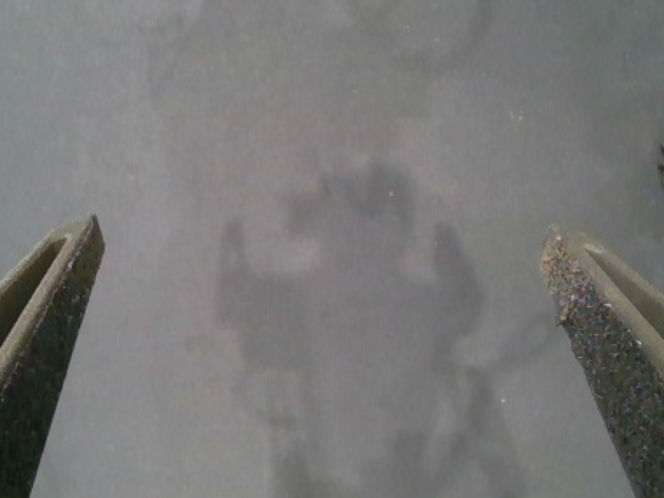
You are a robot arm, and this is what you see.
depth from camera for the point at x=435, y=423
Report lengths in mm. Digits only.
306
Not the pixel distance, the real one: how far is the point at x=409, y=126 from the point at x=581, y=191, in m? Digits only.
0.088
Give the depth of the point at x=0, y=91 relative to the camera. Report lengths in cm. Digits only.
28.6
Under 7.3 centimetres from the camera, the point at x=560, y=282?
No.
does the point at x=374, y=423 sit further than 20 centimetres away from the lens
Yes.
